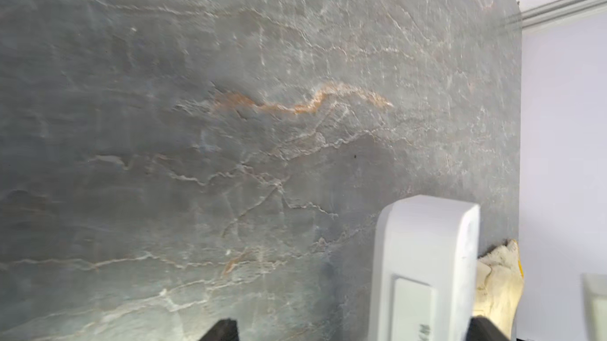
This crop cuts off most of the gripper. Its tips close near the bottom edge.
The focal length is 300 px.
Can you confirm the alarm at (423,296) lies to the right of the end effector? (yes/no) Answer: Yes.
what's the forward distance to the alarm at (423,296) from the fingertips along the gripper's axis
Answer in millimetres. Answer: Roughly 38 mm.
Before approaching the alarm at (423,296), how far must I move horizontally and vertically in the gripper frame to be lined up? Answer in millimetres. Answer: 36 mm right; 26 mm down.
